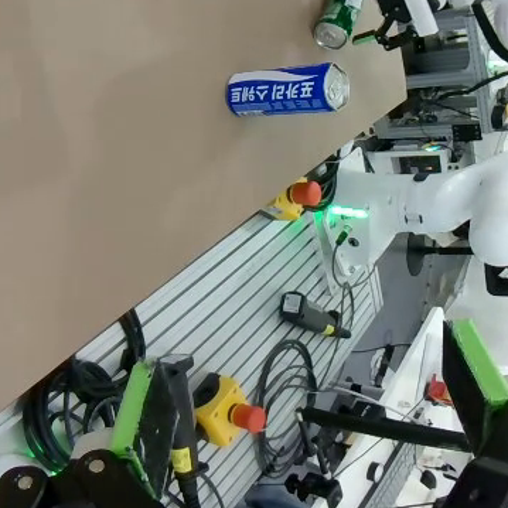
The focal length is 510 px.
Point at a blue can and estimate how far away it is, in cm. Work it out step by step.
Position in the image: (287, 92)
Edges: (225, 100), (349, 85)
Size in pixels = √((349 − 225)² + (100 − 85)²) = 125 px
Real size ≈ 14.1 cm
Distance = focal length × real size / size in pixels = 510 × 14.1 / 125 = 57.5 cm
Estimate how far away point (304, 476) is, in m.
0.855
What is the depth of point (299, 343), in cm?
94.8
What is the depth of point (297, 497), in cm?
84.1
